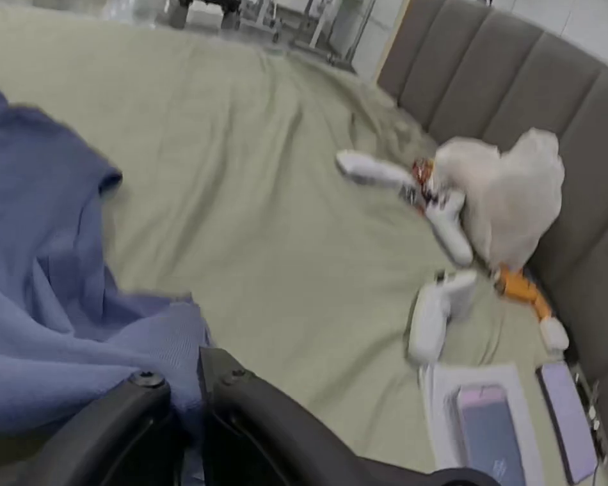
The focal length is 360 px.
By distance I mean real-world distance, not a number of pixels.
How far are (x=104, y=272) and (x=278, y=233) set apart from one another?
183 millimetres

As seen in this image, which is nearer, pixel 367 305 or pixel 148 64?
pixel 367 305

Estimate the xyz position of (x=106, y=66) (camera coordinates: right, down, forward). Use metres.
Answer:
(-0.325, -0.301, 0.502)

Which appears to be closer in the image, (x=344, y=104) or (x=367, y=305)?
(x=367, y=305)

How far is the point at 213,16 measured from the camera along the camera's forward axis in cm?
276.6

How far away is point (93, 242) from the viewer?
24.6cm

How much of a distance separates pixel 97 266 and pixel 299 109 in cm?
49.6

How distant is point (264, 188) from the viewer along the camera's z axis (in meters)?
0.417

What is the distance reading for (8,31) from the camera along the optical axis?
1.565 feet

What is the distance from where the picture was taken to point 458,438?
11.10 inches

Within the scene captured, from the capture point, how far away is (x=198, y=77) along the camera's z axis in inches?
23.56

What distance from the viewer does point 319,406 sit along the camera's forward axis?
0.259 m

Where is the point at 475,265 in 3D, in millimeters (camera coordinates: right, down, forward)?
(251, 38, 505)

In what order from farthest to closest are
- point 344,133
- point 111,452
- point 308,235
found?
point 344,133, point 308,235, point 111,452

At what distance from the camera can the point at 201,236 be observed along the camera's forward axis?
32.4 cm

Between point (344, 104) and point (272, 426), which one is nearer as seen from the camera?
point (272, 426)

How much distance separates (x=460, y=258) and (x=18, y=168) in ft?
1.757

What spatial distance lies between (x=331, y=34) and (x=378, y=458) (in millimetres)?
4290

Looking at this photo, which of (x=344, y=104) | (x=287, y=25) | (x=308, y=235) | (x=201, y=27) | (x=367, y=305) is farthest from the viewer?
(x=287, y=25)

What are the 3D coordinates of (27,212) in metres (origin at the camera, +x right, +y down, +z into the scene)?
(-0.224, -0.020, 0.236)

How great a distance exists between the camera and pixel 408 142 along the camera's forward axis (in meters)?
0.724

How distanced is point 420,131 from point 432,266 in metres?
0.460

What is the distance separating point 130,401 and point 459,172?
1.808 feet
